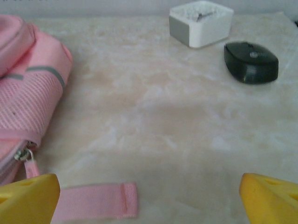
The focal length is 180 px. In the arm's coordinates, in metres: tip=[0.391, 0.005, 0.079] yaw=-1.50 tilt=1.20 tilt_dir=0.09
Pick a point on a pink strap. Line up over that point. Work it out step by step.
Pink strap: at (95, 200)
Going straight down, the gripper lands at: (155, 219)
Offset right in the picture ~ -0.051 m
Offset up in the picture ~ 0.015 m
Picture right, in the arm's axes = (cos(yaw), sin(yaw)) = (cos(-1.50), sin(-1.50)) = (0.071, -0.997)
Picture up, in the arm's axes = (-sin(yaw), cos(yaw)) = (0.997, 0.071)
Move = offset right * picture right + offset up * picture up = -0.051 * (0.071, -0.997) + 0.015 * (0.997, 0.071) = (0.011, 0.052) m
Goal = tip + move = (0.391, 0.005) + (0.011, 0.052) = (0.402, 0.057) m
Distance to move = sqrt(0.011**2 + 0.052**2) = 0.053 m
Already lined up (within 0.02 m)? 0.053 >= 0.02, so no
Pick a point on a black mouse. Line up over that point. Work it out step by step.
Black mouse: at (251, 60)
Going straight down, the gripper lands at: (155, 219)
Offset right in the picture ~ 0.129 m
Offset up in the picture ~ 0.169 m
Picture right, in the arm's axes = (cos(yaw), sin(yaw)) = (cos(-1.50), sin(-1.50)) = (0.071, -0.997)
Picture up, in the arm's axes = (-sin(yaw), cos(yaw)) = (0.997, 0.071)
Move = offset right * picture right + offset up * picture up = 0.129 * (0.071, -0.997) + 0.169 * (0.997, 0.071) = (0.178, -0.117) m
Goal = tip + move = (0.391, 0.005) + (0.178, -0.117) = (0.569, -0.112) m
Distance to move = sqrt(0.178**2 + (-0.117)**2) = 0.213 m
Already lined up (within 0.02 m)? 0.213 >= 0.02, so no
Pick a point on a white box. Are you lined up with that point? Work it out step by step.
White box: at (201, 23)
Going straight down, the gripper lands at: (155, 219)
Offset right in the picture ~ 0.080 m
Offset up in the picture ~ 0.251 m
Picture right, in the arm's axes = (cos(yaw), sin(yaw)) = (cos(-1.50), sin(-1.50)) = (0.071, -0.997)
Picture up, in the arm's axes = (-sin(yaw), cos(yaw)) = (0.997, 0.071)
Move = offset right * picture right + offset up * picture up = 0.080 * (0.071, -0.997) + 0.251 * (0.997, 0.071) = (0.256, -0.062) m
Goal = tip + move = (0.391, 0.005) + (0.256, -0.062) = (0.647, -0.057) m
Distance to move = sqrt(0.256**2 + (-0.062)**2) = 0.263 m
Lined up (within 0.02 m)? 0.263 >= 0.02, so no
